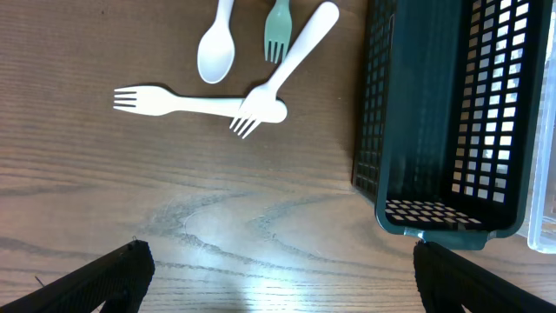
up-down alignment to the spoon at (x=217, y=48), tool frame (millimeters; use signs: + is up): 48
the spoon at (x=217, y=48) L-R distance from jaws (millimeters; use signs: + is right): -57
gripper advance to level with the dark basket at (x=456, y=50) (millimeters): 247
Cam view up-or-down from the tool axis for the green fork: up
